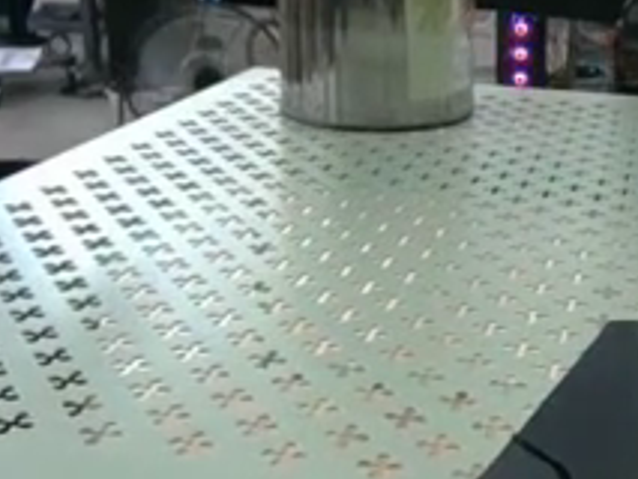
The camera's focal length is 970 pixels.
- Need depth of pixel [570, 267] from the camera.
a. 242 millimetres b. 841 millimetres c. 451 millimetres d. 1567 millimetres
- a
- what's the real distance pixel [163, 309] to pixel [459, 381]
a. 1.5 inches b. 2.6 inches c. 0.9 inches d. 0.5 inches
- b
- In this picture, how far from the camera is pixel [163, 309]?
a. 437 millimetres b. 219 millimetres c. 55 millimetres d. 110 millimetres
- b
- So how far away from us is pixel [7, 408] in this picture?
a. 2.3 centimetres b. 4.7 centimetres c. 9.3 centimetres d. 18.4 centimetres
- d
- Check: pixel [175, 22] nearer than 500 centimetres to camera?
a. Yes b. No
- a
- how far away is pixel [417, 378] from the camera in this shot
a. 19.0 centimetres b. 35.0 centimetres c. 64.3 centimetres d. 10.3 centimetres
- a
